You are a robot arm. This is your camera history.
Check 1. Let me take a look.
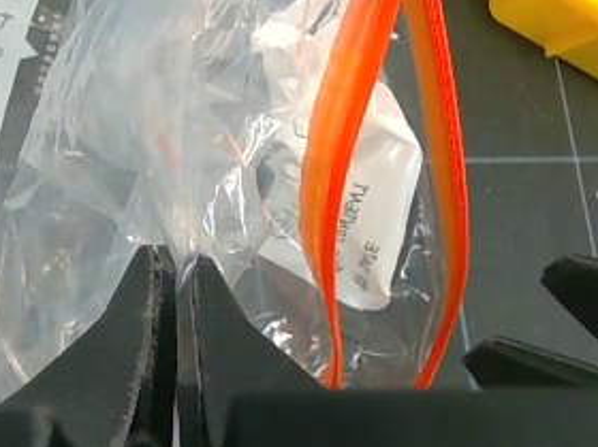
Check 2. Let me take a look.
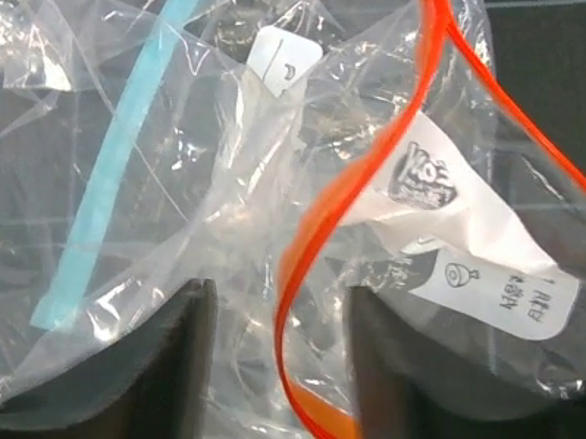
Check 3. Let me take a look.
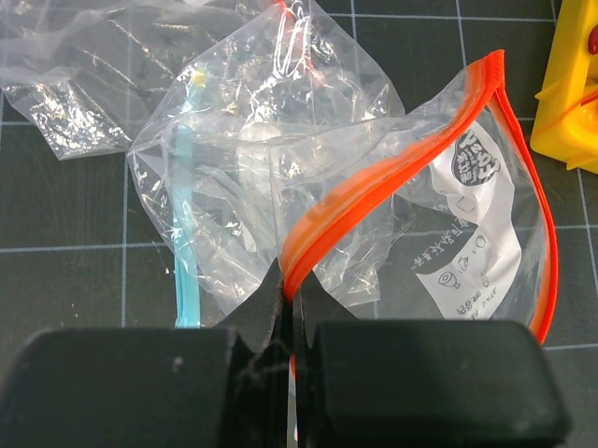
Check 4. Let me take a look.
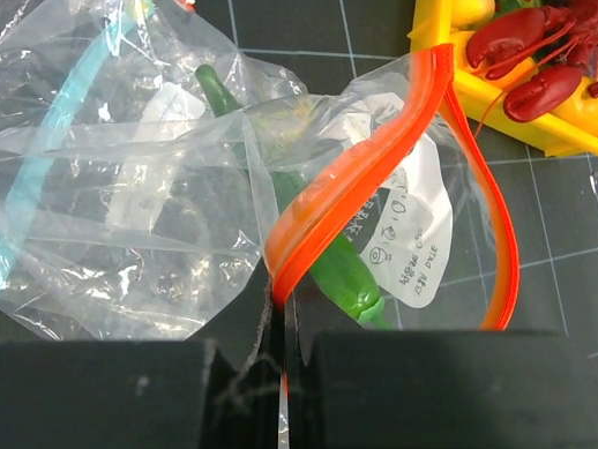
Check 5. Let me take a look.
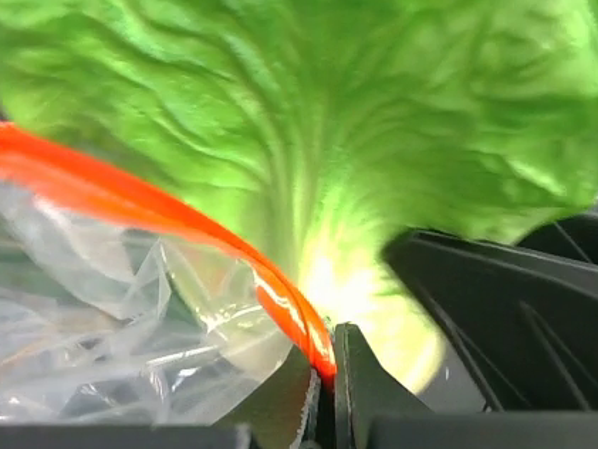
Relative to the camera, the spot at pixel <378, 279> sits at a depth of 0.153 m.
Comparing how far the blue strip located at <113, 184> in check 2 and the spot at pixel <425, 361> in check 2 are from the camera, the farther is the blue strip located at <113, 184> in check 2.
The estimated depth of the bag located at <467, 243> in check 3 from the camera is 0.331 m.
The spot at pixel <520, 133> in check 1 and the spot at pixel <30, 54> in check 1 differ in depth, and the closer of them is the spot at pixel <30, 54> in check 1.
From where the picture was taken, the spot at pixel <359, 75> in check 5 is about 0.121 m away.
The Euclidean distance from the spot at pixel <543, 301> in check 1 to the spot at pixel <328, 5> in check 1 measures 0.261 m.
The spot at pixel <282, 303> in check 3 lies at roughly 0.108 m from the camera.
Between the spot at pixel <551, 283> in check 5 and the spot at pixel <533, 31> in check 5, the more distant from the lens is the spot at pixel <551, 283> in check 5.
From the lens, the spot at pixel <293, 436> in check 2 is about 0.261 m away.
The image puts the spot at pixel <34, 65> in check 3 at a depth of 0.255 m.
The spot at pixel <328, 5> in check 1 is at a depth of 0.219 m.
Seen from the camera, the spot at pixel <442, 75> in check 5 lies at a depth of 0.114 m.
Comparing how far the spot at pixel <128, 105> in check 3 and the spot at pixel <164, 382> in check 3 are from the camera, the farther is the spot at pixel <128, 105> in check 3.
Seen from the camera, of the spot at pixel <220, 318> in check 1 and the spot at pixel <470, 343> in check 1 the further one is the spot at pixel <470, 343> in check 1.
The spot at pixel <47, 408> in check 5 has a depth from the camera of 0.277 m.
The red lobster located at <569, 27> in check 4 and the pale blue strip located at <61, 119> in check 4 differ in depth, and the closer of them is the pale blue strip.
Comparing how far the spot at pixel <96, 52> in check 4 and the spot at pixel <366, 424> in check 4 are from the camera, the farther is the spot at pixel <96, 52> in check 4.
